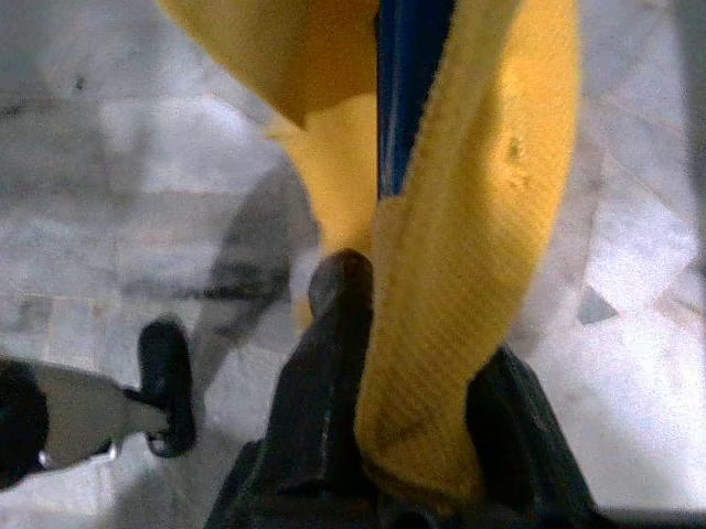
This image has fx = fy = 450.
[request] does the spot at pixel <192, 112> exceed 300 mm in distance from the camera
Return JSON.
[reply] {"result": true}
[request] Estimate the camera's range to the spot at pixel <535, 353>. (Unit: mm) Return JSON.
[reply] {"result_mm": 625}
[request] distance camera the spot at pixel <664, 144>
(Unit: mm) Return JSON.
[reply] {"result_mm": 628}
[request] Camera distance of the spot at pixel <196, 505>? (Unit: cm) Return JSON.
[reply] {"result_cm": 63.9}
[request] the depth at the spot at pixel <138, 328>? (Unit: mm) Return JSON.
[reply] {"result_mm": 664}
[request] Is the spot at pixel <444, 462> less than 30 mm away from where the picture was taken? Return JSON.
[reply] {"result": false}
